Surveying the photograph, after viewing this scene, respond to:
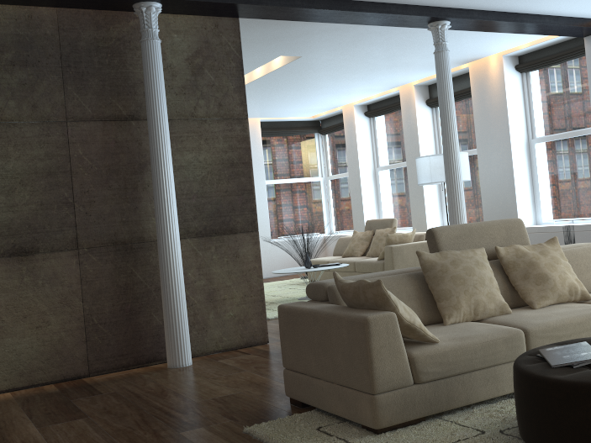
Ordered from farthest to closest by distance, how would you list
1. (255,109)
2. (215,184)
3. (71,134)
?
(255,109), (215,184), (71,134)

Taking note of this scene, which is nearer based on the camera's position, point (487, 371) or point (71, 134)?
point (487, 371)

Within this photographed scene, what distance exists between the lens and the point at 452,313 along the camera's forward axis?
13.9 feet

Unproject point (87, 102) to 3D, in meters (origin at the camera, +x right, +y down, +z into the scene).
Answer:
(-1.64, -0.94, 6.03)

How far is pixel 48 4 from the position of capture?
583cm

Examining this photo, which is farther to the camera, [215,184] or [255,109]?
[255,109]

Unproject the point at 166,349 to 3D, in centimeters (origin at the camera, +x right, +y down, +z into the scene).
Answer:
(-101, 101, 601)

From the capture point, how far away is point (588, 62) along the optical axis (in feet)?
28.0

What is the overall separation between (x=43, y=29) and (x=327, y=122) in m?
9.25

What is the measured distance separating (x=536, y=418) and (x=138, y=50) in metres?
4.52

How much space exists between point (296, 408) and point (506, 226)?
6.06ft

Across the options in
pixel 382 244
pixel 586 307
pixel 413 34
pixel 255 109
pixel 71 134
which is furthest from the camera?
pixel 255 109

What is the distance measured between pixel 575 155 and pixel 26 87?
259 inches

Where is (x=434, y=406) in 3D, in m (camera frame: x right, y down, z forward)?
(0.69, 0.92, 3.69)

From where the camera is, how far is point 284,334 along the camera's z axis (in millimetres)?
4349

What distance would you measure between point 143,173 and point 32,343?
156 centimetres

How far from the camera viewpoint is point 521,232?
4.94m

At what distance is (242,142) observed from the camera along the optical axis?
661 centimetres

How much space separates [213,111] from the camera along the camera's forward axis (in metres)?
6.50

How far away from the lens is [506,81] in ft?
32.3

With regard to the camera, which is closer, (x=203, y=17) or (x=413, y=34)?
(x=203, y=17)

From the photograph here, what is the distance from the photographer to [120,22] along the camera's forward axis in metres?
6.17

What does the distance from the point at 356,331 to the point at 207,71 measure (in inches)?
140
